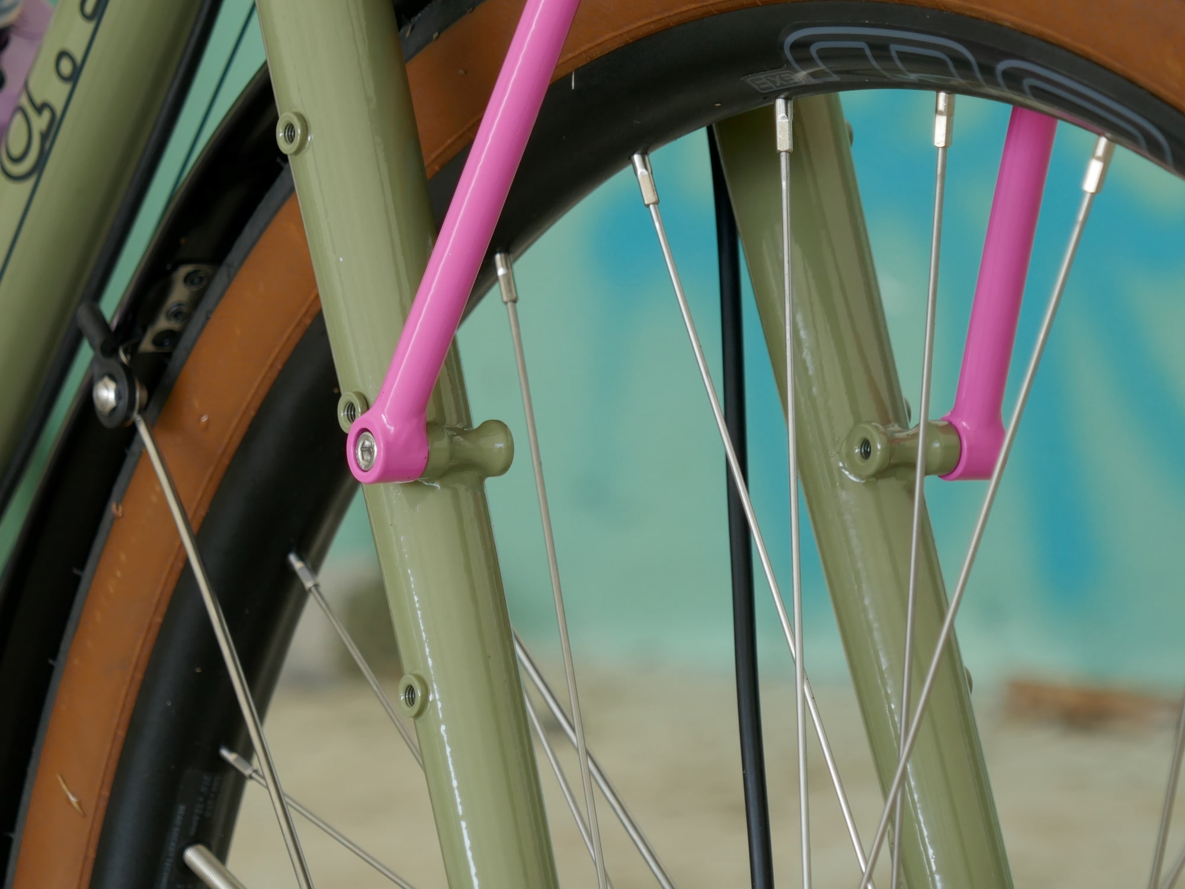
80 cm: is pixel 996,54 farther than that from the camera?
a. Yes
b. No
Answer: b.
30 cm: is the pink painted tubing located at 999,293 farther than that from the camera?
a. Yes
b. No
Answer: a.
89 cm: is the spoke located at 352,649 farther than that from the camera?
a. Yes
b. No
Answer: b.
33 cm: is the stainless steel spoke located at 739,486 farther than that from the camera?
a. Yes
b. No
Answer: a.
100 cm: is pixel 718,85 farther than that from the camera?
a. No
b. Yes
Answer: a.
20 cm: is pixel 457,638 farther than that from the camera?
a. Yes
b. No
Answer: a.
